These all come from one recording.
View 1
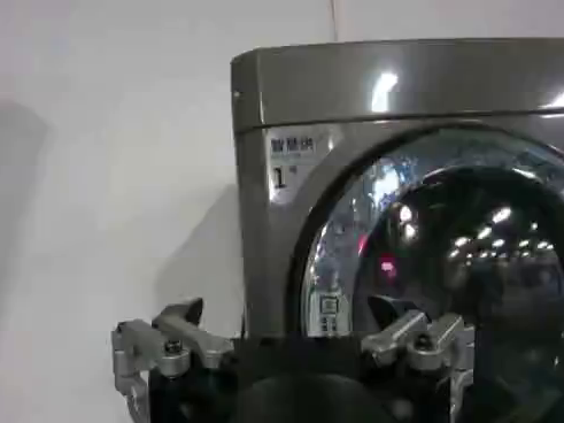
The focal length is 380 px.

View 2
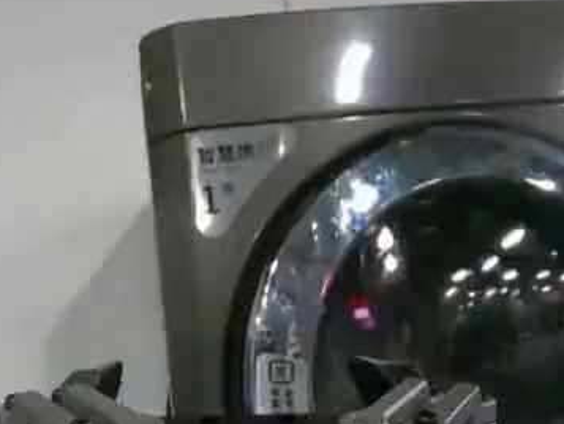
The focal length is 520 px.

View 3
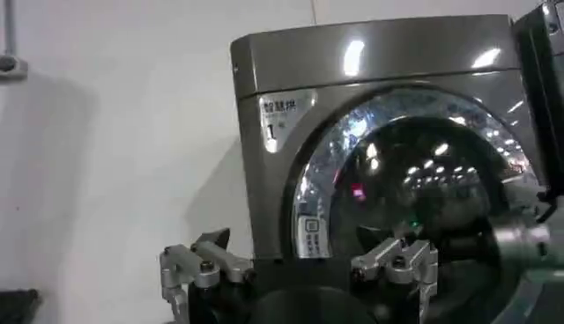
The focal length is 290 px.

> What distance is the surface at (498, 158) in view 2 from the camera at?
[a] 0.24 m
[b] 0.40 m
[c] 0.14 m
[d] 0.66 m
d
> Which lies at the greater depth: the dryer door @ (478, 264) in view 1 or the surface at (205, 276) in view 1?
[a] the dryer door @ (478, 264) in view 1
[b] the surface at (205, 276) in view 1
b
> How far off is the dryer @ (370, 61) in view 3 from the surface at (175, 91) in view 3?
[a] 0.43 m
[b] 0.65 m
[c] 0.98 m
c
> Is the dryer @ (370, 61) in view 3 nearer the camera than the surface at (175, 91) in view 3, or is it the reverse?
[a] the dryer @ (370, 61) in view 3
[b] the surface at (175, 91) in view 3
a
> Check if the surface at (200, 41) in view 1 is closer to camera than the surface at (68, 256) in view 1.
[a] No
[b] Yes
a
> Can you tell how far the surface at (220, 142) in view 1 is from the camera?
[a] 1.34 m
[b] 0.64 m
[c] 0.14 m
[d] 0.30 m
a
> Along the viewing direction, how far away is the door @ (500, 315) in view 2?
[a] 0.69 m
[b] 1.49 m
a
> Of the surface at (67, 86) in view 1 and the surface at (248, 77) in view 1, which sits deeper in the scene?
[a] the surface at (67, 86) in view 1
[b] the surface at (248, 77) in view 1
a
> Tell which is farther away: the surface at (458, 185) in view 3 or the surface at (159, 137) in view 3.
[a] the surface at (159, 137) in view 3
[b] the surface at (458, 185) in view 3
a
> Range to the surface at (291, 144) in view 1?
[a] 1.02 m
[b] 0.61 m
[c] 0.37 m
b
